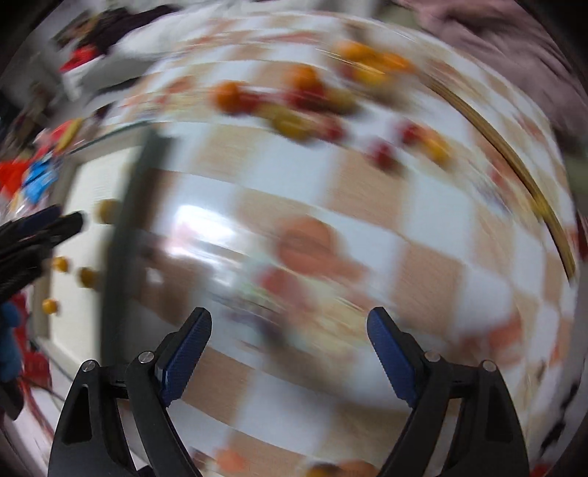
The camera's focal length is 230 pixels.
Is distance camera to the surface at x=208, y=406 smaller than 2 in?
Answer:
no
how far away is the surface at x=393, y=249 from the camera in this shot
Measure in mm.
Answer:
152 mm
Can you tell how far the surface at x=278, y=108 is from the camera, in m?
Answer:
0.164 m
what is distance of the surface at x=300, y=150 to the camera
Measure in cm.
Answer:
17.8 cm
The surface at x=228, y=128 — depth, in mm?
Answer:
194 mm
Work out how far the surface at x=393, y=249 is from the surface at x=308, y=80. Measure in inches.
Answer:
6.7 in
